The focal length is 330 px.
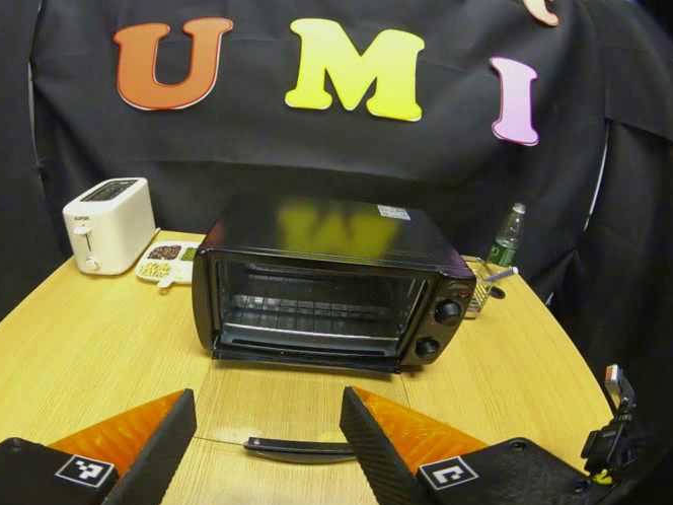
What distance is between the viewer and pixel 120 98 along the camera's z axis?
1.895 ft

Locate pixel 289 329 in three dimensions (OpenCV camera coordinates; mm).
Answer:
(-57, 111, 406)

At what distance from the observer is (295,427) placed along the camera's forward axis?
330 mm

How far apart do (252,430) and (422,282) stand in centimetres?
27.4

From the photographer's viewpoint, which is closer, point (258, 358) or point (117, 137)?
point (258, 358)

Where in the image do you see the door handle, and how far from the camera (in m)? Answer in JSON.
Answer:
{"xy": [296, 447], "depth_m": 0.274}

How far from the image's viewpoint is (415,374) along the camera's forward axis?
1.429 feet

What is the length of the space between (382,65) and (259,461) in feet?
2.849

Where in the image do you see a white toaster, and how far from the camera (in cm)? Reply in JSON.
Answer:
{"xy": [108, 224], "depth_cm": 45.7}

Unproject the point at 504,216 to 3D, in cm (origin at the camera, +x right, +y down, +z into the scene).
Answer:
(48.5, -11.9, 85.4)

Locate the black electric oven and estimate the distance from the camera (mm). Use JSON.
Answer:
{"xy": [331, 292], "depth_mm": 495}

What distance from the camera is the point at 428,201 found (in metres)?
0.815

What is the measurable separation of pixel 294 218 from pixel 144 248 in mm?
384

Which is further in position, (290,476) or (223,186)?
(223,186)

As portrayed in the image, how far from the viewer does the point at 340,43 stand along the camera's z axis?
2.043ft

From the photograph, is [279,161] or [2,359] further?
[279,161]

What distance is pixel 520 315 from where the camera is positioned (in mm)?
594

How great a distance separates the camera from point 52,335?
0.340 metres

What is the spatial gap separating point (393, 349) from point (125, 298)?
43.6cm

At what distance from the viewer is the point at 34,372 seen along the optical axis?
0.887 ft
